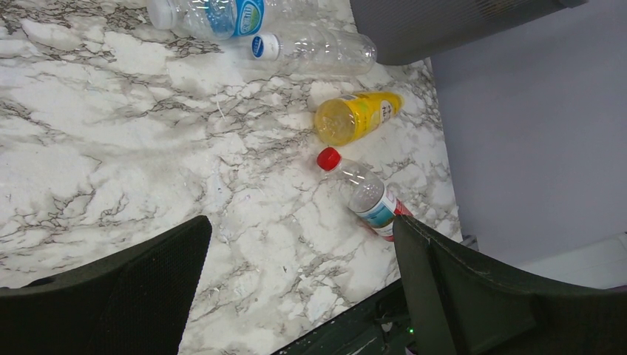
Suppose the bottle at [371, 201] was accidentally set down in the white cap at [266, 46]'s spot. To return it, should it go left or right in this view?
right

A curtain drawn across the picture starting from the right side would cover which first, the white cap at [266, 46] or the bottle at [371, 201]?
the bottle

